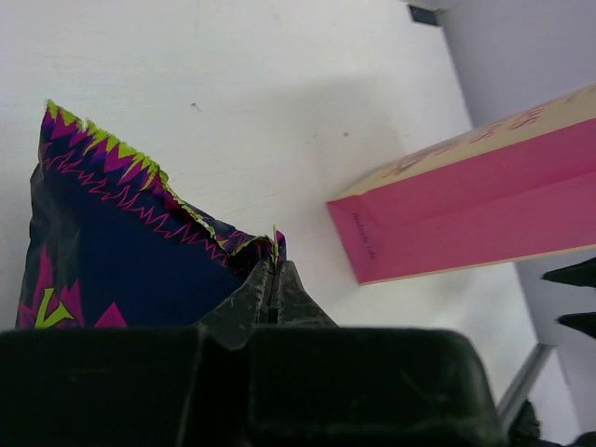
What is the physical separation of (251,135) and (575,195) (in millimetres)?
281

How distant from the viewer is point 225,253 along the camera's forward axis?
0.155 m

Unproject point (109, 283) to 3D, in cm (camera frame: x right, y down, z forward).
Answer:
(-7.6, 2.4, 15.2)

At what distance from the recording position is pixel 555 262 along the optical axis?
2.376 ft

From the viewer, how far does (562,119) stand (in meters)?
0.265

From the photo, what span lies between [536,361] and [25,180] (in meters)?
0.885

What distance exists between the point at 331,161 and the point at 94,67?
264 mm

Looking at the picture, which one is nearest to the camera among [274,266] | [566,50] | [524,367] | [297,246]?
[274,266]

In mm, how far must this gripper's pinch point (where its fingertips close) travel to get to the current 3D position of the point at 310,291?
249

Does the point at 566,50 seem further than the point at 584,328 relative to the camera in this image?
Yes

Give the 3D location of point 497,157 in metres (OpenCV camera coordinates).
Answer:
(0.163, -0.055, 0.286)

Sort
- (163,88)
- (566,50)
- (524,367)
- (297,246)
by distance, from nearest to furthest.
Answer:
(163,88) → (297,246) → (566,50) → (524,367)

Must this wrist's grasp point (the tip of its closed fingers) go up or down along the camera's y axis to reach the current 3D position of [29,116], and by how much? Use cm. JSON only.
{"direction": "up", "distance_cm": 9.5}

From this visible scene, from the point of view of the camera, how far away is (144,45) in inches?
12.55

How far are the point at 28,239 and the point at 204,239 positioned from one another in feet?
0.536

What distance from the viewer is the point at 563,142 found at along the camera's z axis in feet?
0.837

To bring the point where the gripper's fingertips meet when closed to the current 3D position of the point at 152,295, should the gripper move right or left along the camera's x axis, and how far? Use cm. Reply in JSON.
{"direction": "left", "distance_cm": 5.2}

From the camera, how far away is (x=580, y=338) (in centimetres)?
74.1

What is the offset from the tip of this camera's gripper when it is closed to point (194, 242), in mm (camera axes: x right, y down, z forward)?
(-36, -10, 6)

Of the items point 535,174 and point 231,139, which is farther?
point 231,139

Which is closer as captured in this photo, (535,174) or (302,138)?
(535,174)

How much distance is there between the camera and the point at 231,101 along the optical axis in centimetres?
36.7

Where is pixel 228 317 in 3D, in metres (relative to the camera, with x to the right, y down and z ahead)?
(-0.015, 0.021, 0.087)

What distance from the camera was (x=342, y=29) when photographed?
505 mm

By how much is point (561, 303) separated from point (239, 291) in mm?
862

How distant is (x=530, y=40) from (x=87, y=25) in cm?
73.4

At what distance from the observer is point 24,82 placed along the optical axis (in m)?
0.257
